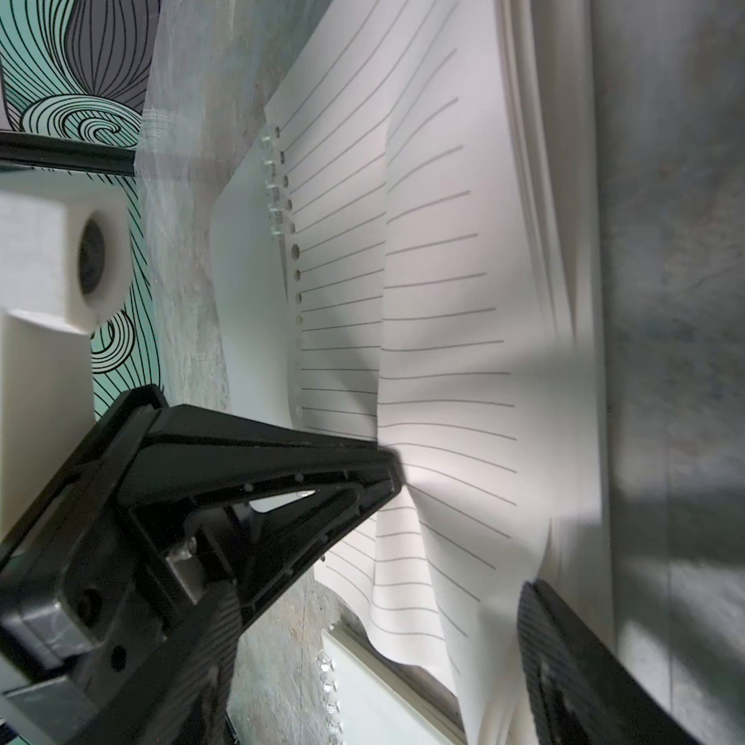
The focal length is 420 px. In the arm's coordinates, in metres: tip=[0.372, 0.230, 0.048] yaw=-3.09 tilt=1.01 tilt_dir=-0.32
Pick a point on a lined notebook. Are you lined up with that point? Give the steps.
Lined notebook: at (440, 339)
Going straight down, the gripper lands at: (491, 549)
Error right in the picture ≈ -0.017 m
Error up in the picture ≈ 0.054 m
Picture right, in the arm's axes = (cos(yaw), sin(yaw)) = (cos(-3.09), sin(-3.09)) = (-0.999, -0.052)
Picture up, in the arm's axes = (-sin(yaw), cos(yaw)) = (0.052, -0.999)
Move = error right × picture right + error up × picture up = -0.017 × (-0.999, -0.052) + 0.054 × (0.052, -0.999) = (0.020, -0.053) m
Goal = tip + move = (0.372, 0.230) + (0.020, -0.053) = (0.392, 0.177) m
Distance to move = √(0.020² + (-0.053)²) = 0.057 m
Lined up (within 0.02 m)? 0.057 ≥ 0.02, so no
